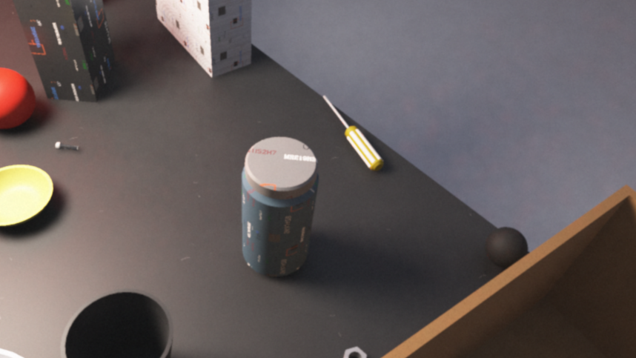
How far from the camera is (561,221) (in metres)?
1.536

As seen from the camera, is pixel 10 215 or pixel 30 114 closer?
pixel 10 215

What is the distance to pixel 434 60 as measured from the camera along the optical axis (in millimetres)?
1967

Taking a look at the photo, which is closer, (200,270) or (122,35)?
(200,270)

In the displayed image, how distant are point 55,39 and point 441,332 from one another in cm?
52.1

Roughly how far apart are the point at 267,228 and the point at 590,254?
289 millimetres

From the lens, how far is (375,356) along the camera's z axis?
50.8 cm

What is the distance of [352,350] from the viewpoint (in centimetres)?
49.9

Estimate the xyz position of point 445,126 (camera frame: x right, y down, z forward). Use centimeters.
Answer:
(40.3, -16.7, 174.5)

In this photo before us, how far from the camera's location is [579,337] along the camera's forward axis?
0.538m

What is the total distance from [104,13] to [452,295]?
531 millimetres

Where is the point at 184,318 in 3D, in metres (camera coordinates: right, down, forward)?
(-0.124, 0.129, 0.514)

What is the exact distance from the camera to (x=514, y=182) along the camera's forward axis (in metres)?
1.616

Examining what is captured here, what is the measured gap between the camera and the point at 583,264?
0.505 meters

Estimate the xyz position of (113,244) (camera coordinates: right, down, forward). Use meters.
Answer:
(-0.206, 0.066, 0.557)

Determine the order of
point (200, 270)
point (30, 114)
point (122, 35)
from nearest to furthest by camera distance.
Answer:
point (200, 270) → point (30, 114) → point (122, 35)

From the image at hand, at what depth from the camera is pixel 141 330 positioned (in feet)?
1.547

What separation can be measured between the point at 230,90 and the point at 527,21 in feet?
5.997

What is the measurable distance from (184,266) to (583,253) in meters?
0.376

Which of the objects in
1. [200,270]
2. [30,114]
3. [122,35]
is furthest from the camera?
[122,35]

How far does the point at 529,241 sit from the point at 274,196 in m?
1.202

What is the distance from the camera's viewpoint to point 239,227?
0.586m

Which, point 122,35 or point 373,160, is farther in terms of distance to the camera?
point 122,35
